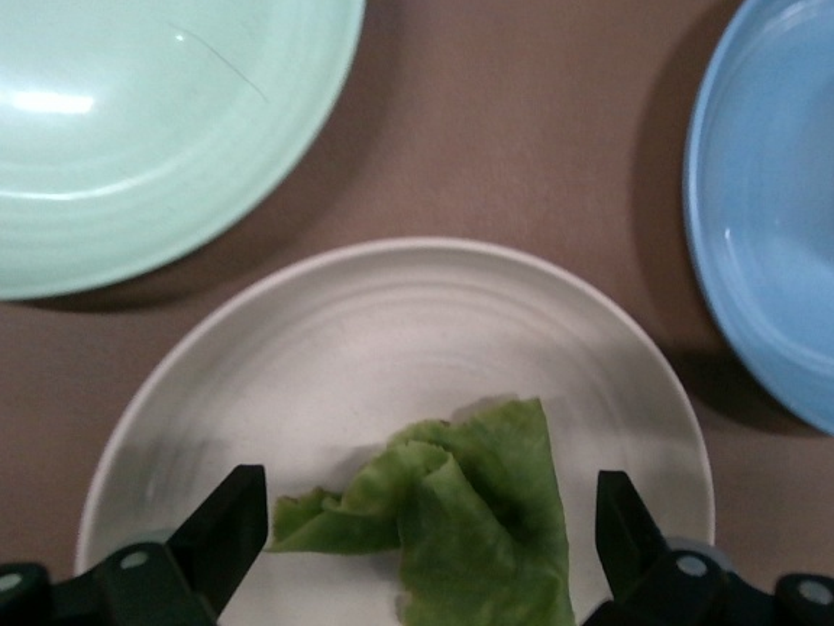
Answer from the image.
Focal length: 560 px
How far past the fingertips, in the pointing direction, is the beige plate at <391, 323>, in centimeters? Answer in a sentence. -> The along-axis distance from the fingertips to the beige plate at <391, 323> works out to 2.5 centimeters.
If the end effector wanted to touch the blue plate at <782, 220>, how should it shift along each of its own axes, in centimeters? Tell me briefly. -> Shift 13.4 centimeters right, 8.2 centimeters up and 6.3 centimeters forward.
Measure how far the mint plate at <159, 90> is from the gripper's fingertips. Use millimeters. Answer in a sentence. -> Measured at the fingertips, my distance to the mint plate at <159, 90> is 148 millimeters.
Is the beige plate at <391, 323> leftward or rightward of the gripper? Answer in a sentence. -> Aligning the TCP with the beige plate at <391, 323> requires a shift to the left.
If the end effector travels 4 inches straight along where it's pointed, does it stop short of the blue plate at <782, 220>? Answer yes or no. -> no
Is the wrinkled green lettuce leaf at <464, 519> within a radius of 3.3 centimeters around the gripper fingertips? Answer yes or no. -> yes
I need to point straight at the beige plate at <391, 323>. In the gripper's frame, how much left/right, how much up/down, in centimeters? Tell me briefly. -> Move the gripper 1.5 centimeters left and 4.7 centimeters up.
